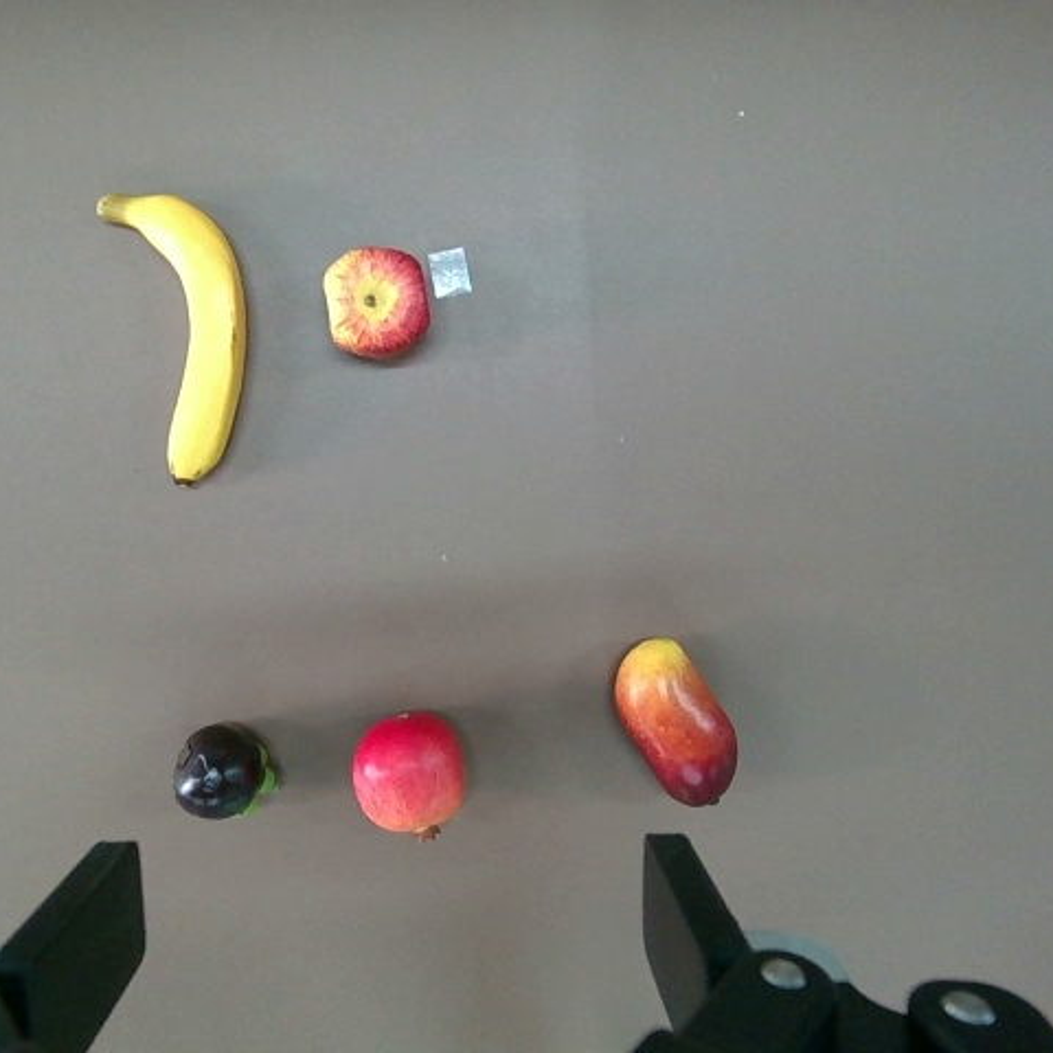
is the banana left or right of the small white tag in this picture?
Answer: Left.
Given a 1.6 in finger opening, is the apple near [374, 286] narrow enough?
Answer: No.
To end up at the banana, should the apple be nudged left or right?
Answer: Left.
